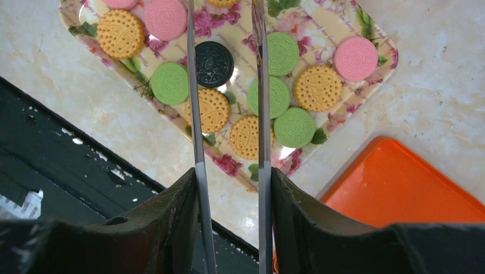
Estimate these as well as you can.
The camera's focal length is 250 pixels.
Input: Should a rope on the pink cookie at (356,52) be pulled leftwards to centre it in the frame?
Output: Yes
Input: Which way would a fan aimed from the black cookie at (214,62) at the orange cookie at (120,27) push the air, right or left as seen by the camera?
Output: Left
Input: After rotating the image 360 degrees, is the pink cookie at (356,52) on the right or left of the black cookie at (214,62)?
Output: Right
